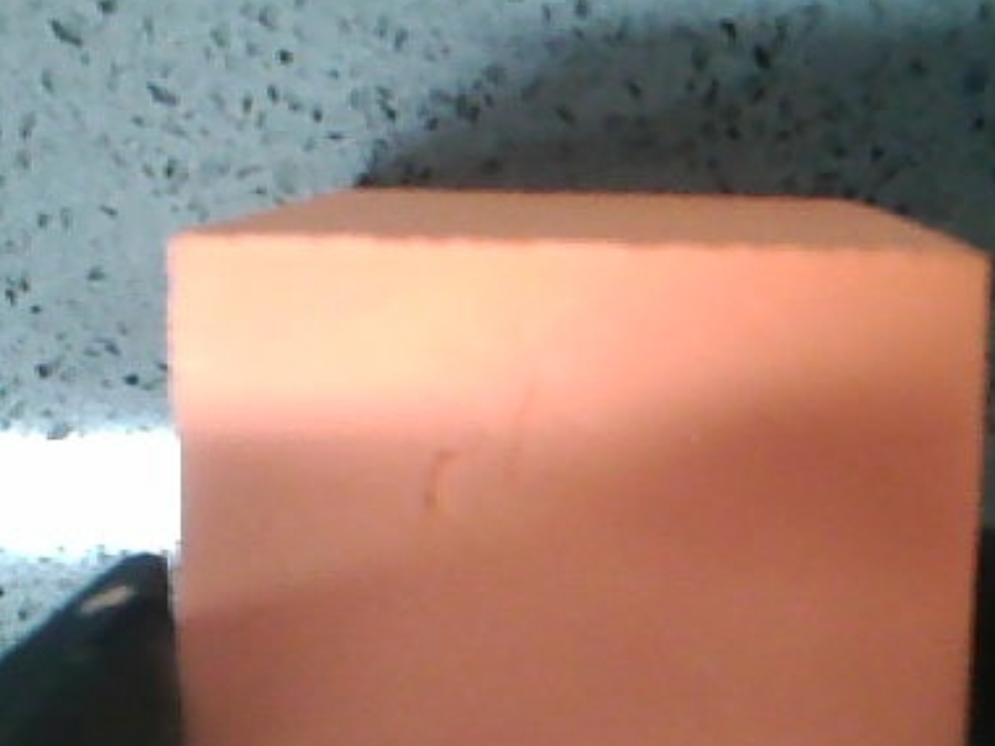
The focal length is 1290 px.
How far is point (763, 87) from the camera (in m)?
0.15
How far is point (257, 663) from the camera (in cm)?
9.8
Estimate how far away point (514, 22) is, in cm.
14.9
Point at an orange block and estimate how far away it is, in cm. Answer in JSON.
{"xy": [579, 496], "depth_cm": 9.5}
